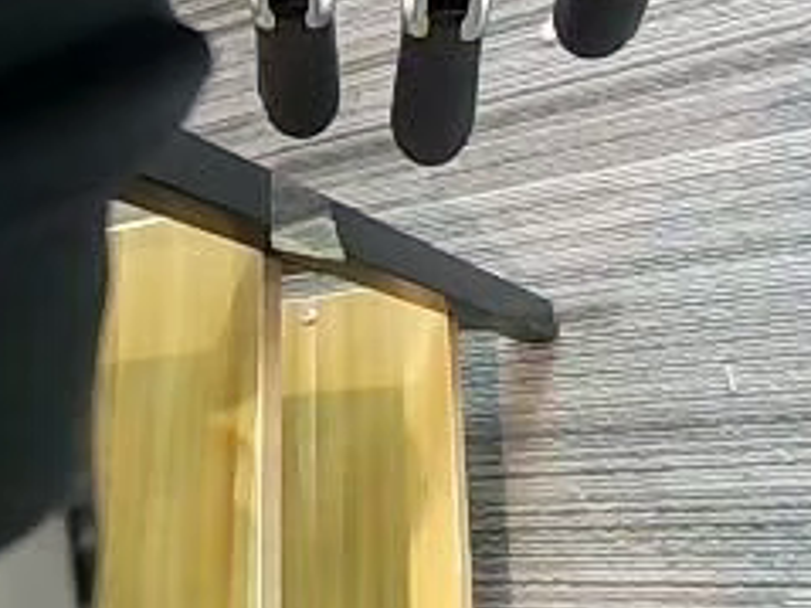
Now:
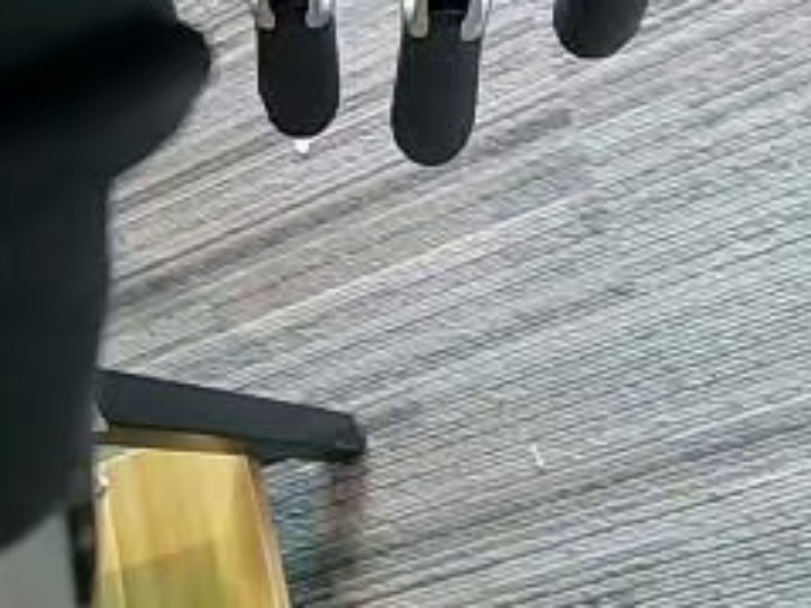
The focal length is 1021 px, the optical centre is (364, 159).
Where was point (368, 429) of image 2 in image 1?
[562, 318]
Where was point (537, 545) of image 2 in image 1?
[713, 461]
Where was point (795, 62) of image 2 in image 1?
out of view
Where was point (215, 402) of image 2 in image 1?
[434, 261]
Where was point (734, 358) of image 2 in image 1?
out of view
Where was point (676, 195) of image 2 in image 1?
out of view
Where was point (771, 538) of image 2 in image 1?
out of view
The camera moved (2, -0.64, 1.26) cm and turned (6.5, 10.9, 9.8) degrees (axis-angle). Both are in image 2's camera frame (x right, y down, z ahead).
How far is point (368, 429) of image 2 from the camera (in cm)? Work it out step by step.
In image 1: (562, 318)
Lens distortion: small
With the camera's turn undone = (562, 318) rotated by (-6.5, -10.9, -9.8) degrees = (402, 414)
Parallax in x = 402 − 368 = 34 px
Pixels from centre = 402 − 364 = 38 px
Depth = (focal length × move right − pixels from centre × move ahead) ÷ parallax = (1021 × 2 − 38 × 1.26) ÷ 34 = (2042 − 47.88) ÷ 34 = 1994.12 ÷ 34 = 58.7 cm
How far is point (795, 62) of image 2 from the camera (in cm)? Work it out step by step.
In image 1: out of view, so can't triangulate
Depth by eye ≈ 54.8 cm
